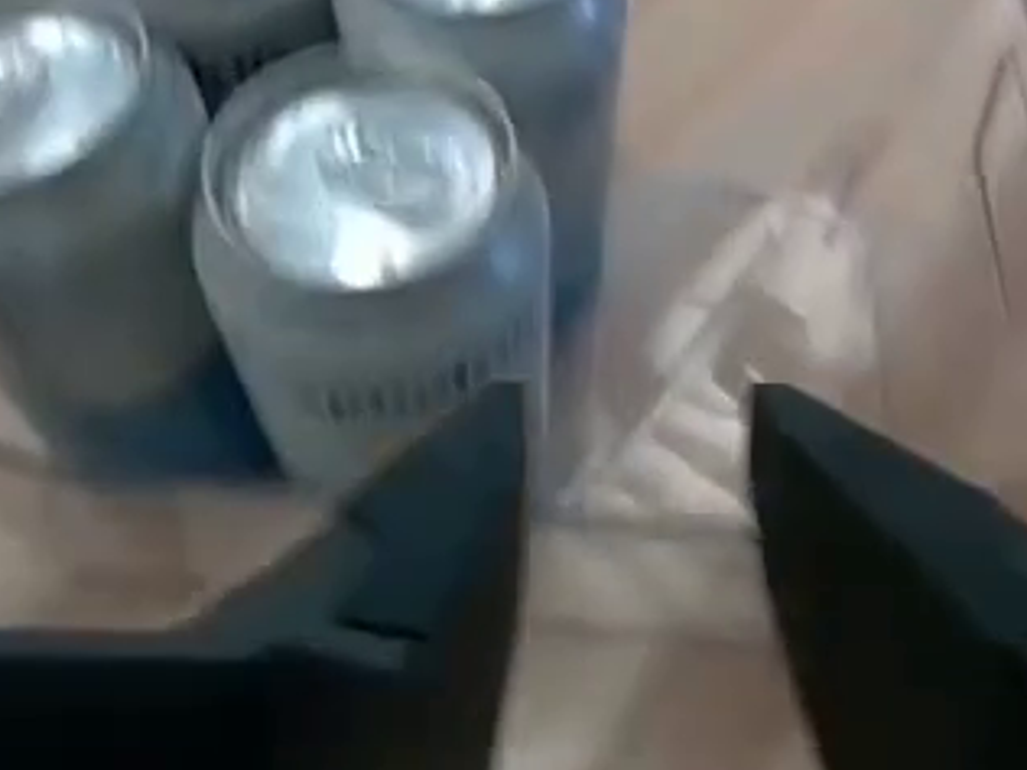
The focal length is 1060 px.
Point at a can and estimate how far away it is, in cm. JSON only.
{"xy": [375, 229], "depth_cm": 17.5}
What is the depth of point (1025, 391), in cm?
30.3
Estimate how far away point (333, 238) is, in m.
0.174
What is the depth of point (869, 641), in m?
0.075
